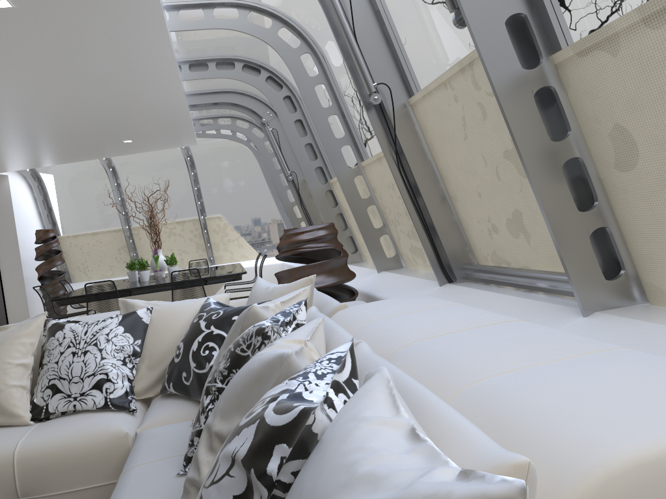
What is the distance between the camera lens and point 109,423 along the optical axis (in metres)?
2.51

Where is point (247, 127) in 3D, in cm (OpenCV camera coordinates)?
(-152, -217, 1022)

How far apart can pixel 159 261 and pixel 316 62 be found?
4.83 metres

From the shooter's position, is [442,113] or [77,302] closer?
[442,113]

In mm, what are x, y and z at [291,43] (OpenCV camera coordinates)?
(-396, -1973, 5528)

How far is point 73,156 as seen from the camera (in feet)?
31.2

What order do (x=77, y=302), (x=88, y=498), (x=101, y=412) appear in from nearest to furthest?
(x=88, y=498), (x=101, y=412), (x=77, y=302)

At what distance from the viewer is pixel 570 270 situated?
2248mm

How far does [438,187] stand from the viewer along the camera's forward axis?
145 inches

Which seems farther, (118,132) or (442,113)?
(118,132)

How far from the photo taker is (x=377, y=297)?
4413mm

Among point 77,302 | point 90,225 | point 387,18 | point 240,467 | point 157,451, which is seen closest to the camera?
point 240,467

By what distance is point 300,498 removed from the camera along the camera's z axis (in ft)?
2.50

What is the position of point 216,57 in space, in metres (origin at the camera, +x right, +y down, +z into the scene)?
(-1.30, -2.14, 6.43)

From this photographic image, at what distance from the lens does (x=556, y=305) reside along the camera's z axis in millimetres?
2529

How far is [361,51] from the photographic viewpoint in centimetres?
358

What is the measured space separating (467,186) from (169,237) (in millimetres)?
9328

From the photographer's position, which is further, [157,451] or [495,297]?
[495,297]

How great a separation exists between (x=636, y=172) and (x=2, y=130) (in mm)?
7307

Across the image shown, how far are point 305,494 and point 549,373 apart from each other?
2.09 ft

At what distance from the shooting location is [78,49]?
4689 mm

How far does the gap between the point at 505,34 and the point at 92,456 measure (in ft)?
7.74

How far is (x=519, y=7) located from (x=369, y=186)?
10.2ft
